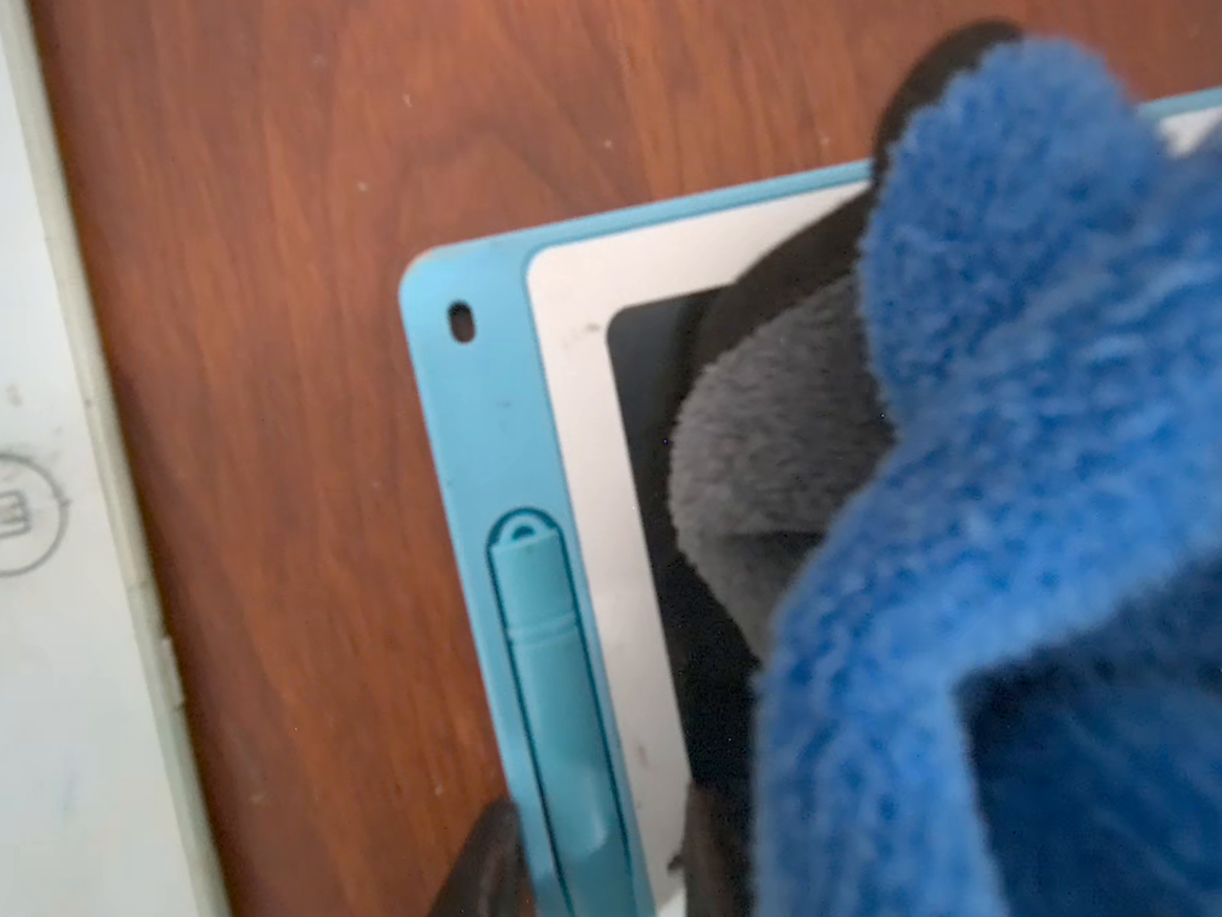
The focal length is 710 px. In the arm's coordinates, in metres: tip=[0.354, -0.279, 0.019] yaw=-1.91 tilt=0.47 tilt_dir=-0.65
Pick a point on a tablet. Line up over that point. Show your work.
Tablet: pixel (563, 381)
Going straight down, the gripper lands at: (605, 810)
Error right in the image ≈ -0.006 m
Error up in the image ≈ 0.055 m
Image right, in the arm's axes = (cos(yaw), sin(yaw)) = (cos(-1.91), sin(-1.91)) = (-0.333, -0.943)
Image up, in the arm's axes = (-sin(yaw), cos(yaw)) = (0.943, -0.333)
Move = error right × image right + error up × image up = -0.006 × (-0.333, -0.943) + 0.055 × (0.943, -0.333) = (0.054, -0.013) m
Target = tip + move = (0.354, -0.279) + (0.054, -0.013) = (0.408, -0.292) m
Length of the move = √(0.054² + (-0.013)²) = 0.056 m
Lined up before moving (within 0.02 m)? 0.056 ≥ 0.02, so no
